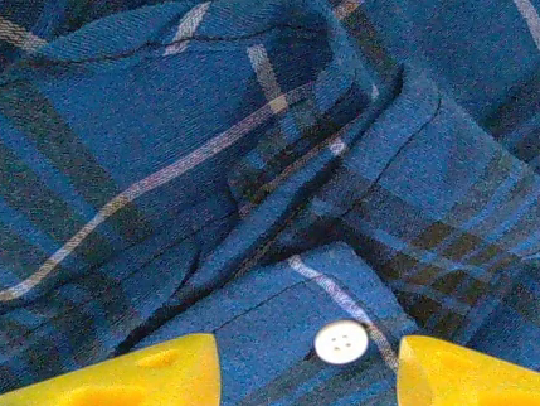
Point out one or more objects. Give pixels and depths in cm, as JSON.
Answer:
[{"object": "white button", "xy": [340, 343], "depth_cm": 11.4}]

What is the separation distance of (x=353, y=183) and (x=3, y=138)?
7.0 cm

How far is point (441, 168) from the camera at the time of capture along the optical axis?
11.0 centimetres

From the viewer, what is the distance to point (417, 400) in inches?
3.15

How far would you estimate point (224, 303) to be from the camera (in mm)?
112

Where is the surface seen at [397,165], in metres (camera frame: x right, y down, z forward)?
(0.029, -0.008, 0.109)

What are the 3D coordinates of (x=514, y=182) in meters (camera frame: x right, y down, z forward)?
(0.059, -0.005, 0.114)

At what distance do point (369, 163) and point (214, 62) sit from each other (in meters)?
0.040

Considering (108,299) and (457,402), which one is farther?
(108,299)

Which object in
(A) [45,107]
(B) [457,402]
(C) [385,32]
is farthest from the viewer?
(C) [385,32]

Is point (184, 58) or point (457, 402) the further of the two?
point (184, 58)

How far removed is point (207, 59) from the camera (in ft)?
0.344

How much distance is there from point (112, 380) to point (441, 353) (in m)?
0.052

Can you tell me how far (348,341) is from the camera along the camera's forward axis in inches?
4.50

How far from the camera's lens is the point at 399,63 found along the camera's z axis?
115mm

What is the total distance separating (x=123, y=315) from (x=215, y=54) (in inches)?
2.32

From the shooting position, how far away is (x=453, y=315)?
0.127 meters

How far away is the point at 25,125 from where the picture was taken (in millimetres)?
95
